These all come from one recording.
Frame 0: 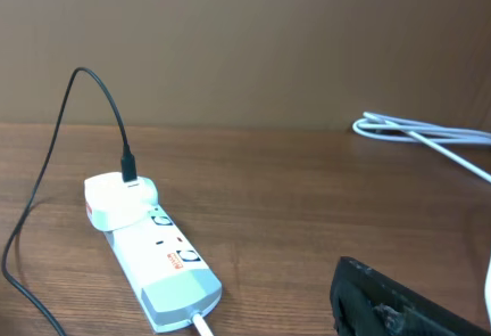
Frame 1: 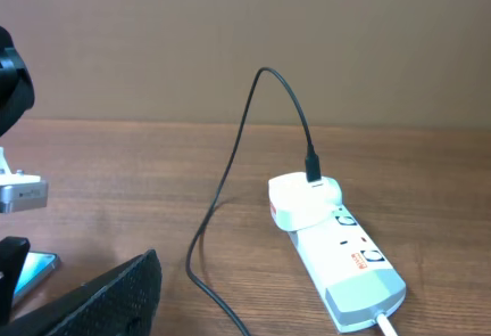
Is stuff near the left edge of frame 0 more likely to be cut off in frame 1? no
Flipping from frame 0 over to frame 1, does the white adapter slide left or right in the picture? right
